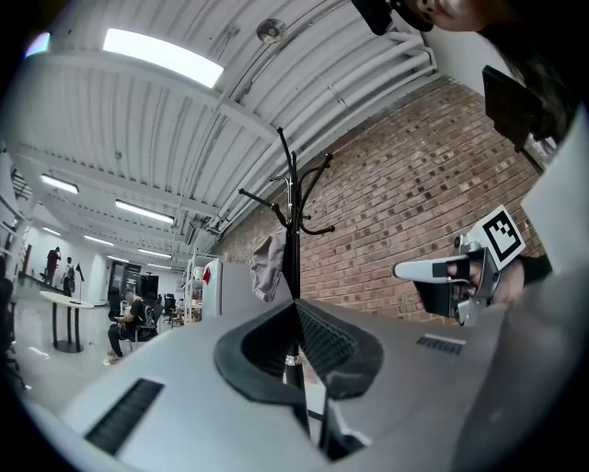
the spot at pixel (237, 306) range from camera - 114.1 cm
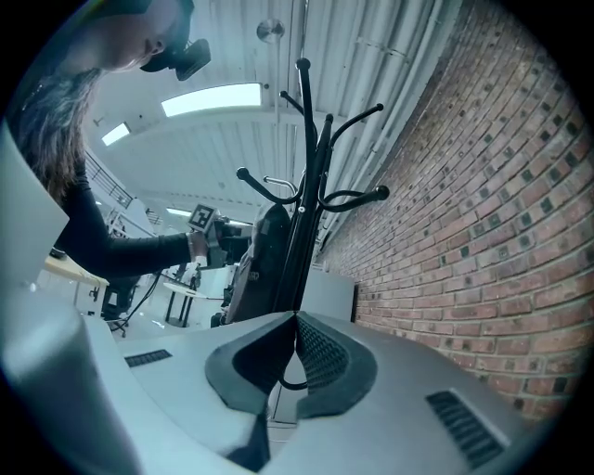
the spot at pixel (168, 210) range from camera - 306.9 cm
